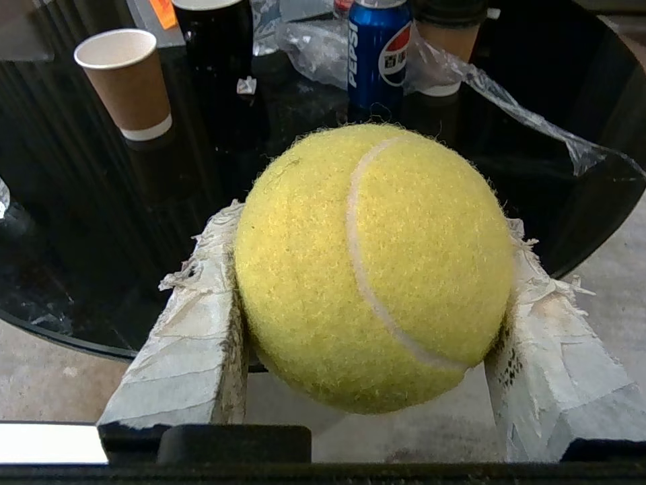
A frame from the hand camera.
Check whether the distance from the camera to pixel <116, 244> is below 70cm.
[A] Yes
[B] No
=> A
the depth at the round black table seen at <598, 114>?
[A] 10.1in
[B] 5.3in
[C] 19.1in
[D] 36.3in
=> C
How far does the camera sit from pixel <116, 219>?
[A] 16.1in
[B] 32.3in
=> A
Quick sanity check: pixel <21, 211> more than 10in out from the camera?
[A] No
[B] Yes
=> B
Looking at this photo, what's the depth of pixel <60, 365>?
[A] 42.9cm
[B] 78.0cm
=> B
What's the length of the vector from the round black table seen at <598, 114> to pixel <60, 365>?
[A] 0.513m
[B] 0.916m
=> B
